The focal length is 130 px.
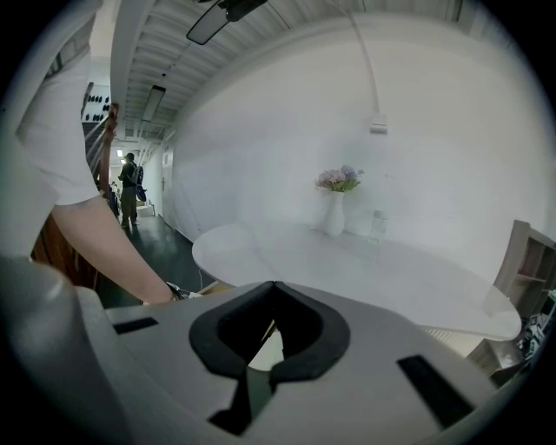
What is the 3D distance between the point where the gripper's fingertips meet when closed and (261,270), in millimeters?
212

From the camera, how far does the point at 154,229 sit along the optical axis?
2483 millimetres

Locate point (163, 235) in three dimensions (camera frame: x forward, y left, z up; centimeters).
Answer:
(225.2, 234.6, -36.6)

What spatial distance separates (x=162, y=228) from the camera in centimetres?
256.9

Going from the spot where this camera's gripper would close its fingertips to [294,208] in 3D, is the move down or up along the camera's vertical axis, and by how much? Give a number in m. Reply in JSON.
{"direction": "up", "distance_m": 0.113}

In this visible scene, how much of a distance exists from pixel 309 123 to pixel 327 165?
0.954 feet

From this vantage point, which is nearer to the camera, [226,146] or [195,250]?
[195,250]

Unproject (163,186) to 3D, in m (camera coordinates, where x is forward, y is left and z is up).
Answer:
(2.638, 2.784, 0.782)

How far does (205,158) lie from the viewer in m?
1.35

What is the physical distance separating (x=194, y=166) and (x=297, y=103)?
1.50 m

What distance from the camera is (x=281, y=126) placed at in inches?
30.62

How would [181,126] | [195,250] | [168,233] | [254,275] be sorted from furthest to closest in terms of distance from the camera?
[168,233], [181,126], [195,250], [254,275]

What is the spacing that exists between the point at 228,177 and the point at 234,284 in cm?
107.3

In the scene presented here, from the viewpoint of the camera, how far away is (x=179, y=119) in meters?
1.90

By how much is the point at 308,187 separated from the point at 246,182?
0.52m

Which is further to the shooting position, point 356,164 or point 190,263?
point 190,263

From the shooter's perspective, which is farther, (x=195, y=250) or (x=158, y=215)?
(x=158, y=215)

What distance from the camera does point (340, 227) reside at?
0.56 m

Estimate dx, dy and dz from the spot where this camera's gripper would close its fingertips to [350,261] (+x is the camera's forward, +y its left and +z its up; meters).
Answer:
(0.255, -0.240, -0.081)

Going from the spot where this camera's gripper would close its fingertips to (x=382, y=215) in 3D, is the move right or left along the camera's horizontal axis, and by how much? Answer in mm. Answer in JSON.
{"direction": "right", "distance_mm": 459}

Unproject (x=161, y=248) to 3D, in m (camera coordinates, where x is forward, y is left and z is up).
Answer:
(1.792, 1.954, -0.522)

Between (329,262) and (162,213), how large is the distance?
13.754 ft

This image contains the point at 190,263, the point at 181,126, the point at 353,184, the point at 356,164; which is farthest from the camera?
the point at 181,126

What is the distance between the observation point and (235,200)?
1.10 m

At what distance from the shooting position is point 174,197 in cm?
216.5

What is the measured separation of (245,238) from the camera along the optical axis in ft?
1.61

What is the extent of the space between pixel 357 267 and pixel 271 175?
743 mm
